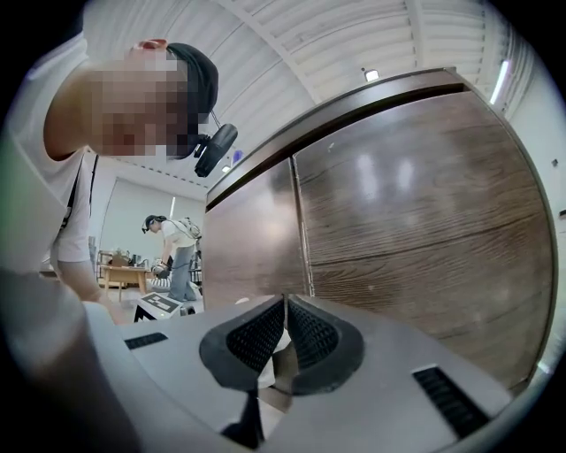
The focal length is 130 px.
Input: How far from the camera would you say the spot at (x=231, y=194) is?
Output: ~35.5 centimetres
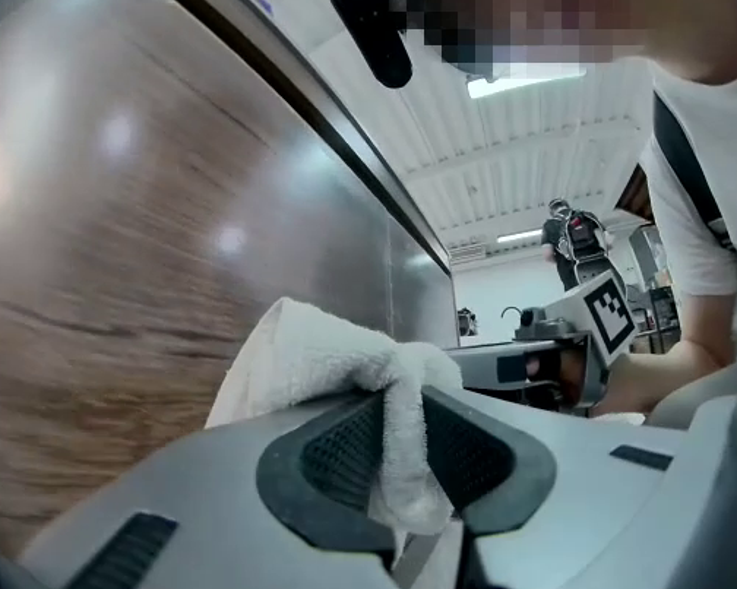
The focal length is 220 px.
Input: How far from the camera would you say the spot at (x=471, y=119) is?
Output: ~204.4 centimetres
